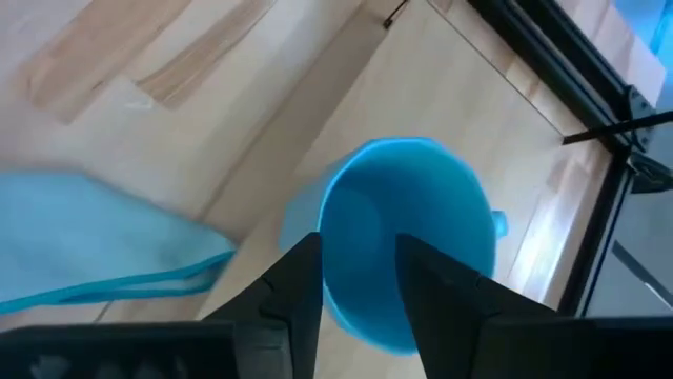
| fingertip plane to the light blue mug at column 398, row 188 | 0.082 meters |
